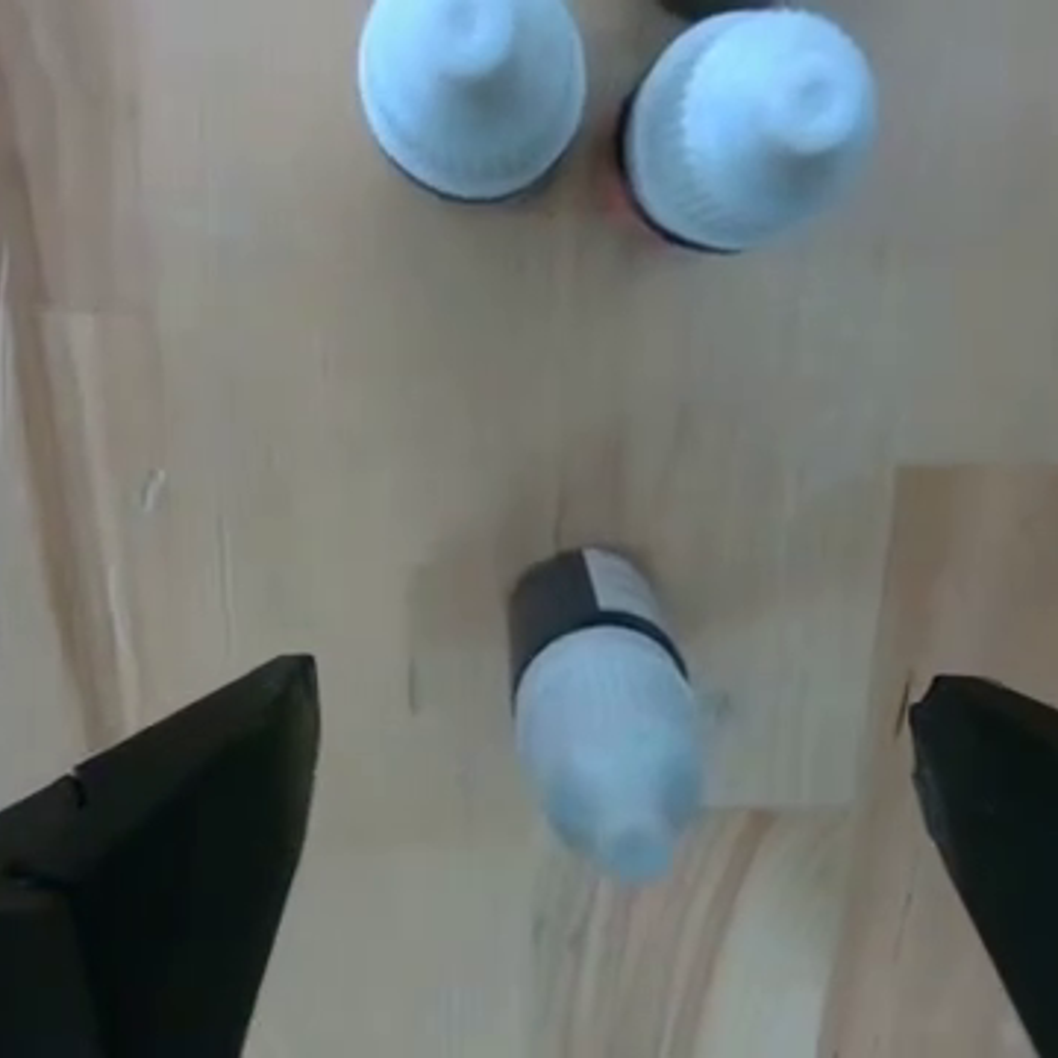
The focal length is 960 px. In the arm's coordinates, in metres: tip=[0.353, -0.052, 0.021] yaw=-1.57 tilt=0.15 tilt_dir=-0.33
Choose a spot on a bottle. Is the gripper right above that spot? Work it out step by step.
Bottle: at (606, 724)
Spot straight below the gripper: (628, 704)
Gap right in the image ≈ -0.005 m
Gap up in the image ≈ 0.009 m, ignoring height (the point only appears below the landing spot because of the viewpoint)
Image right, in the arm's axes = (cos(yaw), sin(yaw)) = (cos(-1.57), sin(-1.57)) = (0.001, -1.000)
Image up, in the arm's axes = (-sin(yaw), cos(yaw)) = (1.000, 0.001)
Move = gap right * image right + gap up * image up = -0.005 * (0.001, -1.000) + 0.009 * (1.000, 0.001) = (0.009, 0.005) m
New position = tip + move = (0.353, -0.052) + (0.009, 0.005) = (0.362, -0.047) m
Length of the move = sqrt(0.009^2 + 0.005^2) = 0.010 m
Lined up (within 0.02 m)? 0.010 < 0.02, so yes
